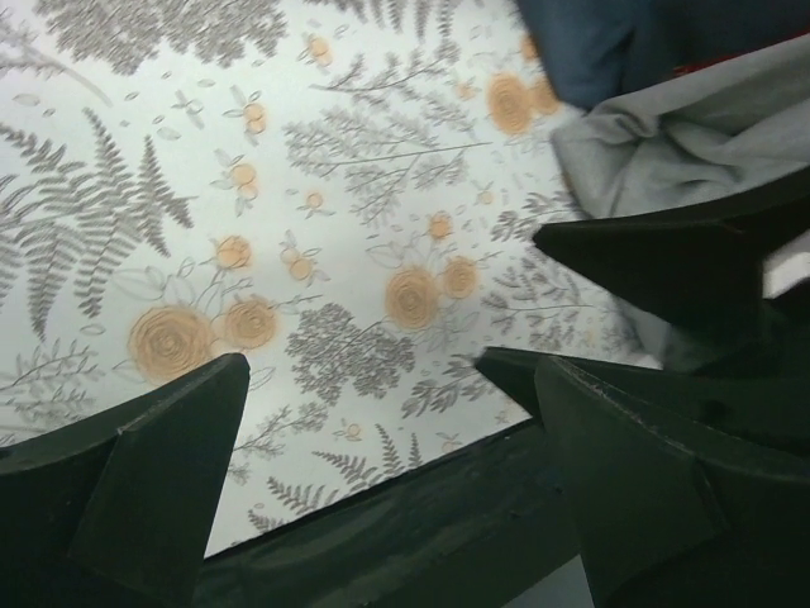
claw tip to the navy garment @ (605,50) distance: 38.7 cm
